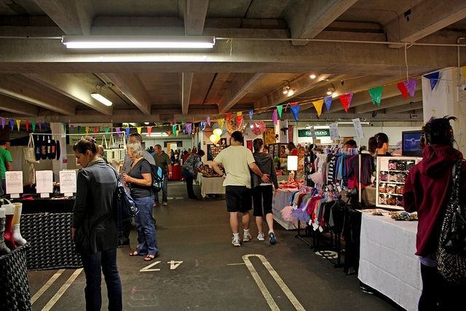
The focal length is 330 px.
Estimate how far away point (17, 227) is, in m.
1.834
